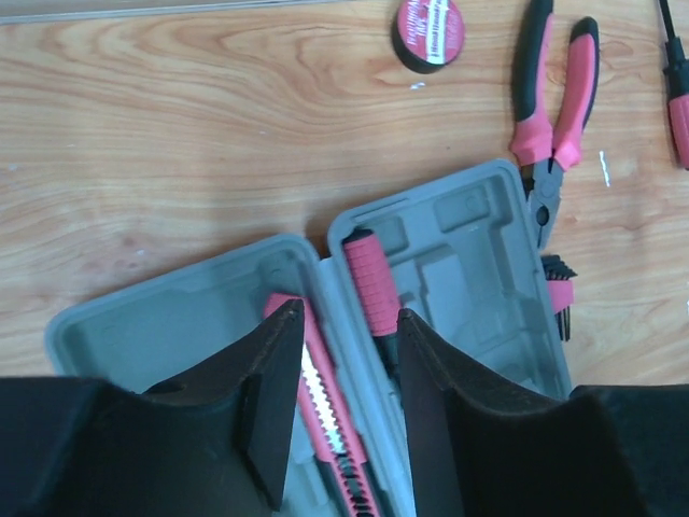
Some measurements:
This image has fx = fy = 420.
If a laser pointer held at the thin black shaft located at (x=669, y=29) put its dot on the pliers located at (x=546, y=153), in which direction across the image was it shining, right or left?
=> Left
A point one quarter of the way from the pliers located at (x=546, y=153) toward the thin black shaft located at (x=669, y=29) lies on which side of the pliers located at (x=546, y=153), left or right?
=> Right
